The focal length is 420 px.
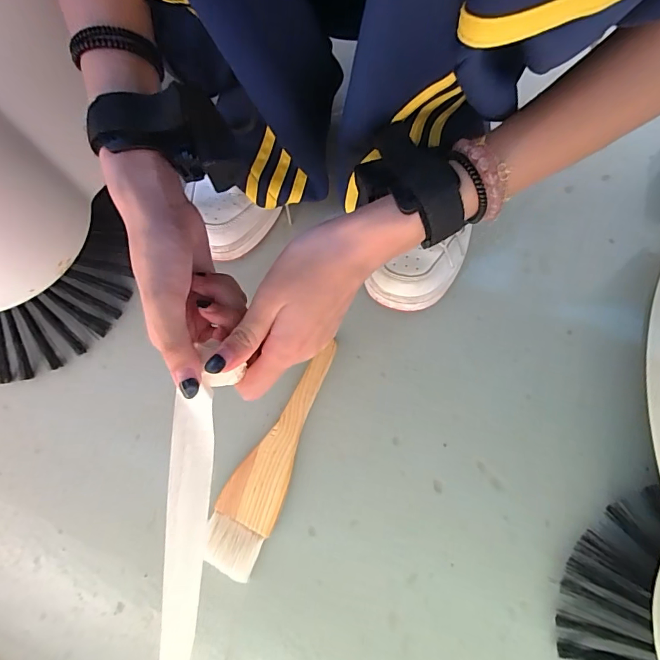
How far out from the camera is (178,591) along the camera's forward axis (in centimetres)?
23.6

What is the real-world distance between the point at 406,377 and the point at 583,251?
222 millimetres

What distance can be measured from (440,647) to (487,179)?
324 millimetres

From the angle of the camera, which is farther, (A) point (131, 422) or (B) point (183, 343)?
(A) point (131, 422)

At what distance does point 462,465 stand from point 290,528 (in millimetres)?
150

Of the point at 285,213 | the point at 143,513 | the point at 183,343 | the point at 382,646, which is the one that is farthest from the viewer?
the point at 285,213

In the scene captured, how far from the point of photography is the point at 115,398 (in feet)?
1.233

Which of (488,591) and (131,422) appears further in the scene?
(131,422)

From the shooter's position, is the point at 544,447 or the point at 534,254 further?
the point at 534,254

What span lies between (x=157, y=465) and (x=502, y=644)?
11.86 inches

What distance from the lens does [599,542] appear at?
31.4cm

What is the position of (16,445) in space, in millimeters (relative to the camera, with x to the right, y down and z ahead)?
(-274, 101, 364)

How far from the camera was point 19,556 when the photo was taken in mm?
332

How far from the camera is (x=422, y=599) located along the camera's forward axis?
31.5 centimetres

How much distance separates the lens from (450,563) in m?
0.322

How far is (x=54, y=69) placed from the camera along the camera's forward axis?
12.48 inches

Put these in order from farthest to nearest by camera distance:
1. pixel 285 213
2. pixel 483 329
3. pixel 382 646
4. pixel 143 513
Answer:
pixel 285 213, pixel 483 329, pixel 143 513, pixel 382 646

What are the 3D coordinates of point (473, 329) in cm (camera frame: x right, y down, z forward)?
(13.2, 0.0, 38.5)

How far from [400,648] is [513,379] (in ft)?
0.755

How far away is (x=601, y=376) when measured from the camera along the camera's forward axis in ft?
1.204

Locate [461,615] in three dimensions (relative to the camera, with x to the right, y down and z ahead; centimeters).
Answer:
(9.8, 21.4, 31.2)

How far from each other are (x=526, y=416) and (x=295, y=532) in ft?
0.713

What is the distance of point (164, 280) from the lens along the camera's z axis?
23.7 centimetres
